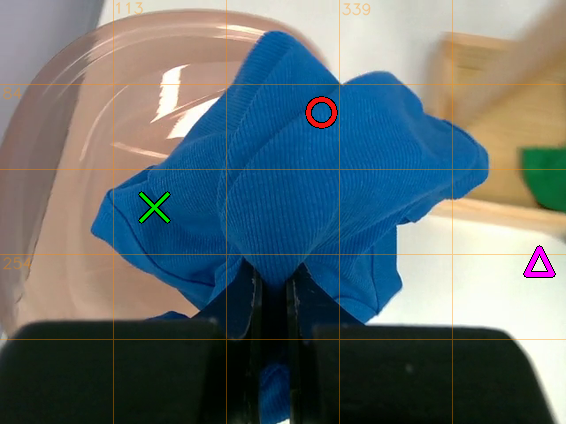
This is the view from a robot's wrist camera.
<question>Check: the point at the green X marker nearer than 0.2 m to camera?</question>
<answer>Yep</answer>
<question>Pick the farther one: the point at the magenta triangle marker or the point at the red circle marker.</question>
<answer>point at the magenta triangle marker</answer>
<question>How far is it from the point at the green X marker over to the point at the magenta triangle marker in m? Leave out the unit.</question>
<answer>0.498</answer>
